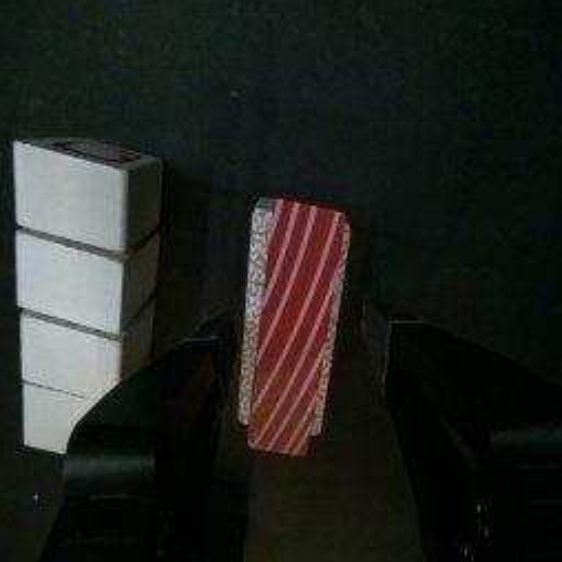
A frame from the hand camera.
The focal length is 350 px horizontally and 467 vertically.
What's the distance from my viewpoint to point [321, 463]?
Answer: About 17.5cm.
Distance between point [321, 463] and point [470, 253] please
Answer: About 10.2cm.
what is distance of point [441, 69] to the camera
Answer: About 12.9cm.
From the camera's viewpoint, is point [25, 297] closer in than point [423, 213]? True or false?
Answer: True.
